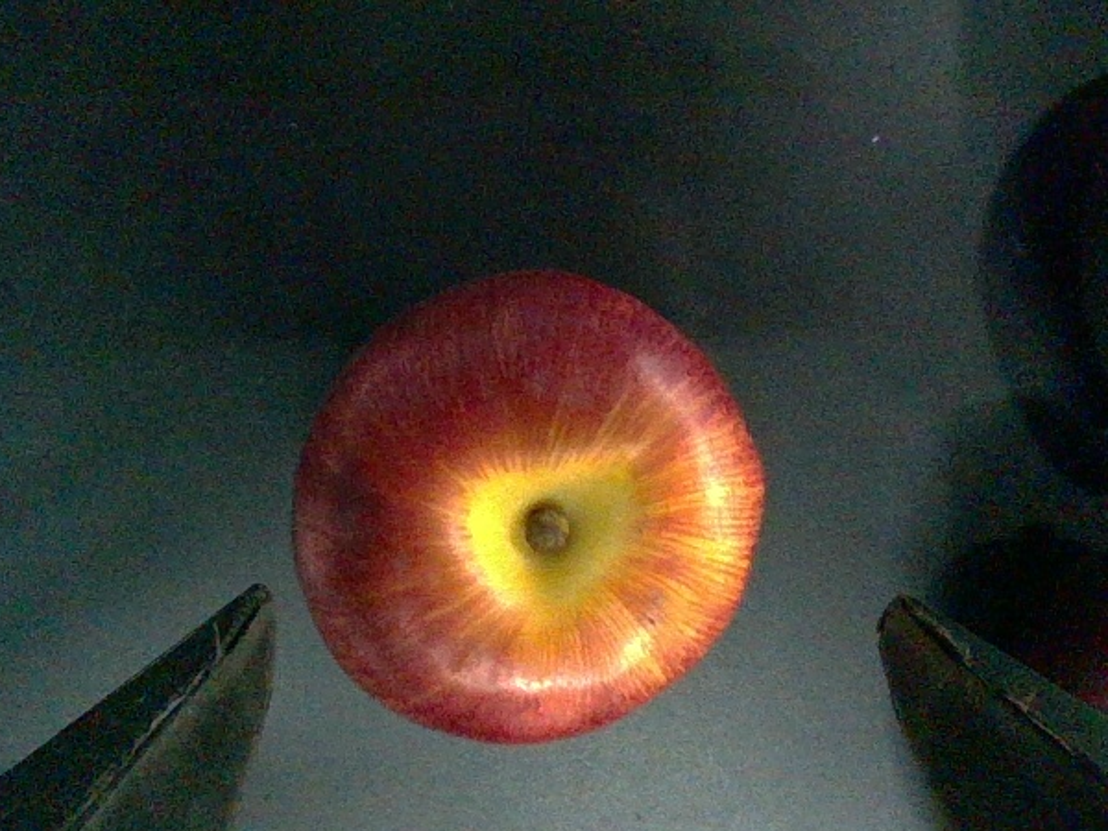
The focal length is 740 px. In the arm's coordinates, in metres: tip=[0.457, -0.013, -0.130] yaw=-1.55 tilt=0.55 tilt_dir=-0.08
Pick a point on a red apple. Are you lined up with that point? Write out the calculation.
Red apple: at (530, 508)
Going straight down, the gripper lands at: (575, 616)
Offset right in the image ≈ -0.007 m
Offset up in the image ≈ 0.015 m
Image right, in the arm's axes = (cos(yaw), sin(yaw)) = (cos(-1.55), sin(-1.55)) = (0.021, -1.000)
Image up, in the arm's axes = (-sin(yaw), cos(yaw)) = (1.000, 0.021)
Move = offset right · image right + offset up · image up = -0.007 · (0.021, -1.000) + 0.015 · (1.000, 0.021) = (0.015, 0.007) m
New position = tip + move = (0.457, -0.013) + (0.015, 0.007) = (0.472, -0.006) m
Distance to move = √(0.015² + 0.007²) = 0.017 m
Lined up (within 0.02 m)? 0.017 < 0.02, so yes
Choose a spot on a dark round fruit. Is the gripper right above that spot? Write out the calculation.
Dark round fruit: at (1057, 277)
Going straight down, the gripper lands at: (575, 616)
Offset right in the image ≈ 0.114 m
Offset up in the image ≈ 0.065 m
Image right, in the arm's axes = (cos(yaw), sin(yaw)) = (cos(-1.55), sin(-1.55)) = (0.021, -1.000)
Image up, in the arm's axes = (-sin(yaw), cos(yaw)) = (1.000, 0.021)
Move = offset right · image right + offset up · image up = 0.114 · (0.021, -1.000) + 0.065 · (1.000, 0.021) = (0.067, -0.113) m
New position = tip + move = (0.457, -0.013) + (0.067, -0.113) = (0.524, -0.126) m
Distance to move = √(0.067² + (-0.113)²) = 0.131 m
Lined up (within 0.02 m)? 0.131 ≥ 0.02, so no
